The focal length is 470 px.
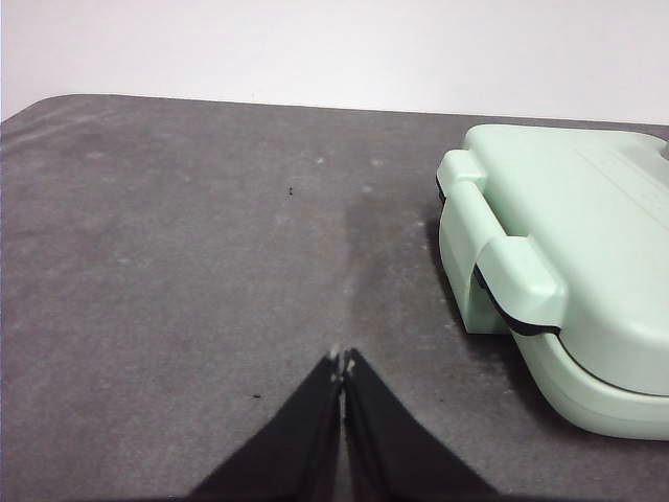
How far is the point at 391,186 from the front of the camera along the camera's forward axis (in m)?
0.482

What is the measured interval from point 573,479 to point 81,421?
0.240 m

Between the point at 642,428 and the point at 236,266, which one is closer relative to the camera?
the point at 642,428

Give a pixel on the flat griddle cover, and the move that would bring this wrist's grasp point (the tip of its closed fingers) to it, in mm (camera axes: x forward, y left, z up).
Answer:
(564, 231), offset (124, -114, 40)

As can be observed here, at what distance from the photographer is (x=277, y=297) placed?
32.4cm

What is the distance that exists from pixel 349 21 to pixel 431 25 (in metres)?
0.110

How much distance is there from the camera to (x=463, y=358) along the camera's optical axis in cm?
28.8

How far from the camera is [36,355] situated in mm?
269

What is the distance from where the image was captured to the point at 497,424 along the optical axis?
0.250 m

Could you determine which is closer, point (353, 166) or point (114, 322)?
point (114, 322)

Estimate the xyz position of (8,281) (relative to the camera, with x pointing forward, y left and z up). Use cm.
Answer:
(32.0, 22.4, -2.0)

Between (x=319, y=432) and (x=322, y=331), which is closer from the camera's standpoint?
(x=319, y=432)

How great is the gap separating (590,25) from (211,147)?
0.531 m

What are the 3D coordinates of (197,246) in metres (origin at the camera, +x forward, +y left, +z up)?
(0.369, 0.113, 0.004)

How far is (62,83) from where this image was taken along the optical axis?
25.97 inches

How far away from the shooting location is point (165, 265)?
0.345 m

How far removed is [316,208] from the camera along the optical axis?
433 millimetres

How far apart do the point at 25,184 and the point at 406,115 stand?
1.548 ft
